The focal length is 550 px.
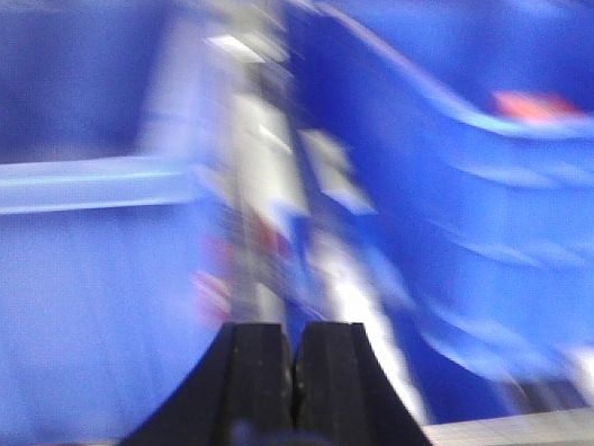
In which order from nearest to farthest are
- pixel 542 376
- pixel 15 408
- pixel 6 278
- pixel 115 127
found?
1. pixel 6 278
2. pixel 15 408
3. pixel 542 376
4. pixel 115 127

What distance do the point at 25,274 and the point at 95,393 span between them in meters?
0.08

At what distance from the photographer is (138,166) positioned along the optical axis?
0.23 meters

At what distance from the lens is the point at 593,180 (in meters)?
0.29

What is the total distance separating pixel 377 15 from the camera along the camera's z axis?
0.69 meters

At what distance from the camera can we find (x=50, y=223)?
0.786 feet

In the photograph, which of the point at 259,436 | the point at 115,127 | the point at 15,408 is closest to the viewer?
the point at 259,436

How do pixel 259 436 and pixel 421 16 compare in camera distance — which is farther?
pixel 421 16

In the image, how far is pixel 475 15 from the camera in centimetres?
71.1

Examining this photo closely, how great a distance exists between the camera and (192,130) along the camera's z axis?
268 millimetres

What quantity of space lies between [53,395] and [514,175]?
267mm

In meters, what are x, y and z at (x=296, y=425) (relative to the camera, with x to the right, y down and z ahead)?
(0.000, 0.030, 0.085)

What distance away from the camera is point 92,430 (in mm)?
311

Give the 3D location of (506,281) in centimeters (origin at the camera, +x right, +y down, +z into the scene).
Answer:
(12.0, 3.3, 32.7)

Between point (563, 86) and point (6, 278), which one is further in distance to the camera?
point (563, 86)

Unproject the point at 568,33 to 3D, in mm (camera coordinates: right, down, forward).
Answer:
(323, -226, 673)

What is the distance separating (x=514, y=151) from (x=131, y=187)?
0.19 metres

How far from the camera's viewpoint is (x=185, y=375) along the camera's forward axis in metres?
0.30

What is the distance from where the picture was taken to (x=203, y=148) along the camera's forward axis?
24.4cm

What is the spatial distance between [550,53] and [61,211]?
642mm

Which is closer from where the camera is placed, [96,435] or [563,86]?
[96,435]

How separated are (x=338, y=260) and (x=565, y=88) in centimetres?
40.9

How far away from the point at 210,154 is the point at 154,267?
58 millimetres
